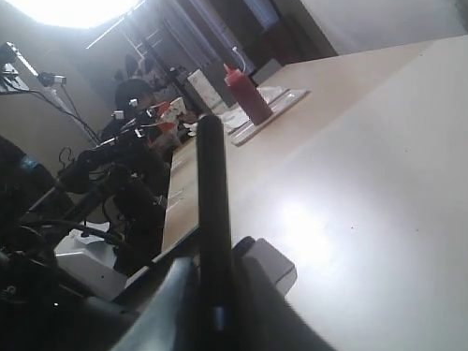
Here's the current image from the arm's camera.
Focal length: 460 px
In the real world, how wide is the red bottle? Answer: My estimate is 7 centimetres.
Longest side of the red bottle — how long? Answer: 20 centimetres or so.
